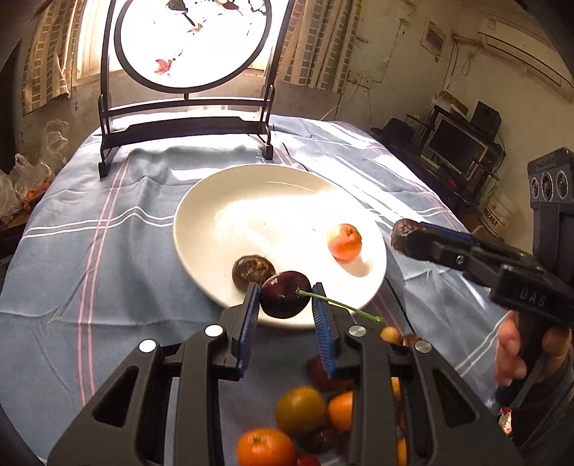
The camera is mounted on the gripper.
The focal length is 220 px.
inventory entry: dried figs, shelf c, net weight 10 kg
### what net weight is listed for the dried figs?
10 kg

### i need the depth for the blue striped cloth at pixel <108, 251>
Looks like 0.198 m.

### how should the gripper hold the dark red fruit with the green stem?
squeeze it gently so the skin doesn't get crushed.

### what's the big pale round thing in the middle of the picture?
a white plate

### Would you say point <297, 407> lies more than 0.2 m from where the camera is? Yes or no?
No

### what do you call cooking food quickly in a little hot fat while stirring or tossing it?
sautéing

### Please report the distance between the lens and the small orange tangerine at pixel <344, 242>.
It's 0.245 m away.

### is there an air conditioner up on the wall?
yes, there's a white one high on the wall at the right.

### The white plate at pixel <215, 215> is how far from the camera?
0.271 m or so.

